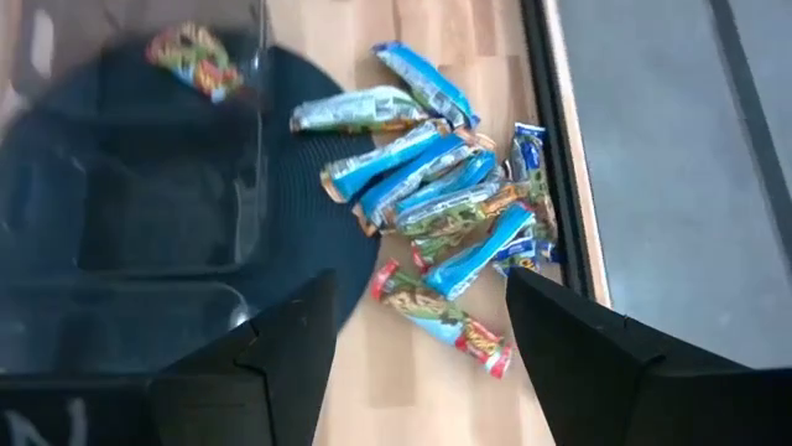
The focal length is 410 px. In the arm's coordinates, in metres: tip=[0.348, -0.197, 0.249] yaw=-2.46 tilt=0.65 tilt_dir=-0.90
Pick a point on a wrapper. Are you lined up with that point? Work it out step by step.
Wrapper: pixel (400, 291)
Spot straight below the gripper: (403, 325)
Error right in the picture ≈ -0.003 m
Error up in the picture ≈ 0.027 m
Picture right, in the arm's axes = (cos(yaw), sin(yaw)) = (cos(-2.46), sin(-2.46)) = (-0.777, -0.630)
Picture up, in the arm's axes = (-sin(yaw), cos(yaw)) = (0.630, -0.777)
Move = error right × picture right + error up × picture up = -0.003 × (-0.777, -0.630) + 0.027 × (0.630, -0.777) = (0.019, -0.019) m
Goal = tip + move = (0.348, -0.197) + (0.019, -0.019) = (0.367, -0.216) m
Length of the move = √(0.019² + (-0.019)²) = 0.027 m
Lined up (within 0.02 m)? 0.027 ≥ 0.02, so no
